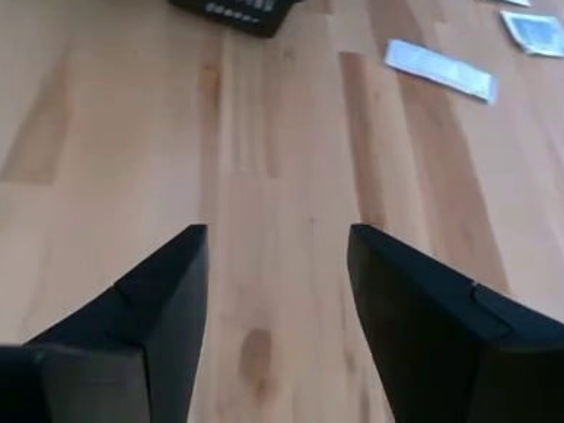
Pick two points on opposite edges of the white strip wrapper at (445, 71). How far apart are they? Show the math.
Actual size ≈ 8.9 cm
Edges: (388, 50), (496, 90)
Size in pixels = √((496 - 388)² + (90 - 50)²) = 115 px
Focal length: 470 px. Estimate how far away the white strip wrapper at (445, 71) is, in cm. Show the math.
Depth = focal length × actual size / size in pixels = 470 × 8.9 / 115 = 36.4 cm
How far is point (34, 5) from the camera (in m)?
0.338
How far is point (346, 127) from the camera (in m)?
0.324
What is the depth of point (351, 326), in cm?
25.4
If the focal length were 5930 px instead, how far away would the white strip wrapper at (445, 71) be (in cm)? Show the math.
Depth = focal length × actual size / size in pixels = 5930 × 8.9 / 115 = 458.9 cm
